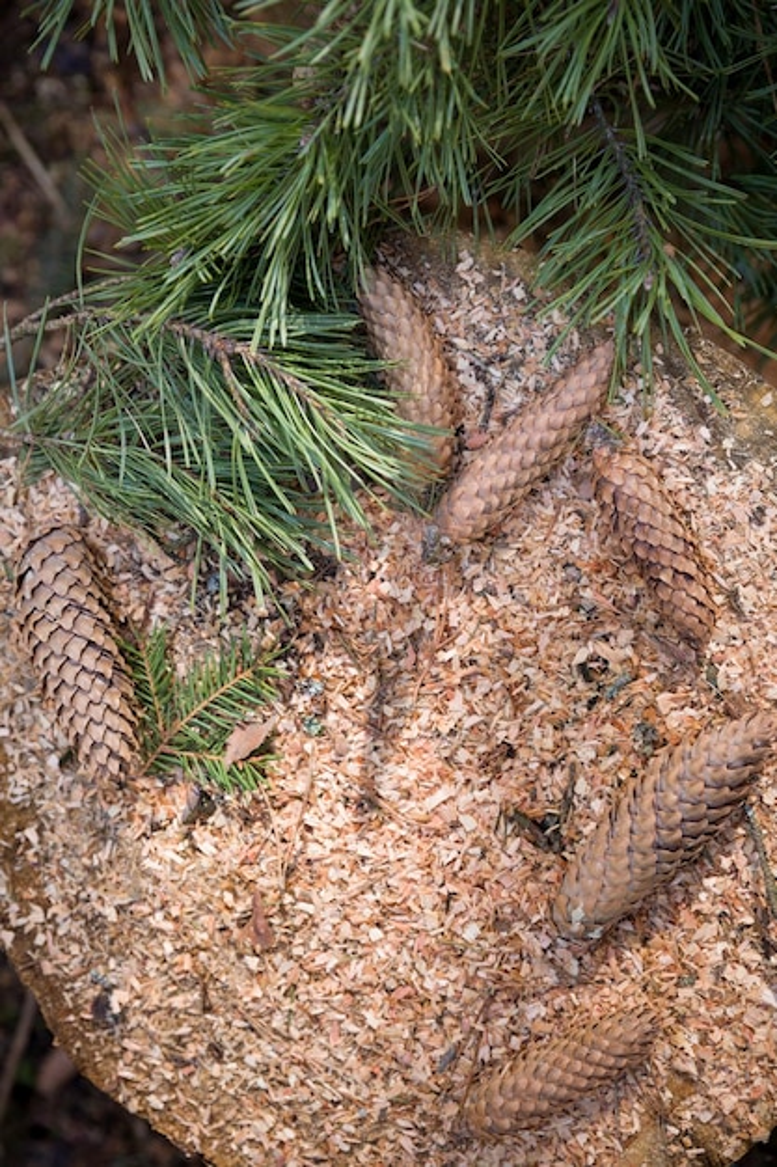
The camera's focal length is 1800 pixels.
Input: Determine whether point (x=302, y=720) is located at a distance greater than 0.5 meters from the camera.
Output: yes
